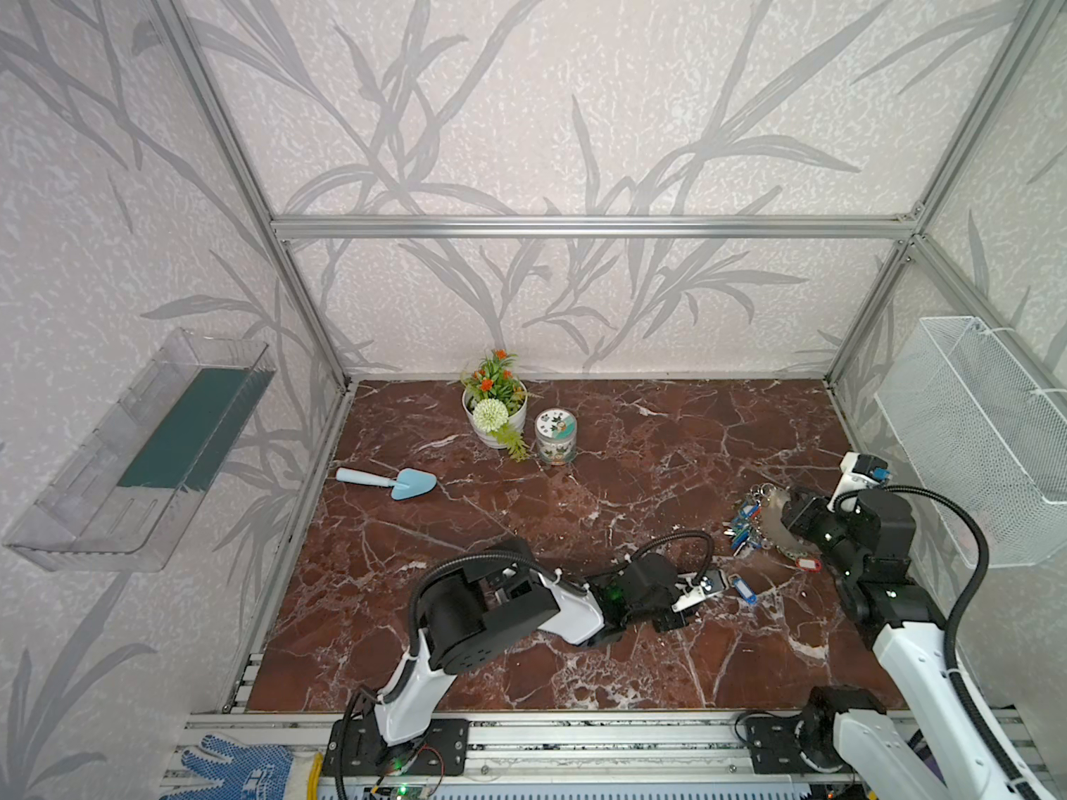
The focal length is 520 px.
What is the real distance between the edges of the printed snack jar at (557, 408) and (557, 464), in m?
0.11
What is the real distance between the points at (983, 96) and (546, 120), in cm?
68.1
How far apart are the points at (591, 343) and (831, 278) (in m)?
0.53
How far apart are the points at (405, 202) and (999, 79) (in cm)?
96.8
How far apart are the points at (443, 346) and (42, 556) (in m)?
0.80
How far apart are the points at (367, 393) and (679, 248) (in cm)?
77.4
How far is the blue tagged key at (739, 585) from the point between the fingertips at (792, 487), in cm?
21.1
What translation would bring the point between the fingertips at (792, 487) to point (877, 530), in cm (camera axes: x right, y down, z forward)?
0.0, 2.2, -22.3
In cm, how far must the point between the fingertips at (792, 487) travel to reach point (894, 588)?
25.1
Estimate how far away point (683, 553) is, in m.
0.95
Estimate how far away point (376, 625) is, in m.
0.87
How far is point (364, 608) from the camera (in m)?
0.89
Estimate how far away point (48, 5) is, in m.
0.58
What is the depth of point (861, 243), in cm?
102.4
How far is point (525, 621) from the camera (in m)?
0.51
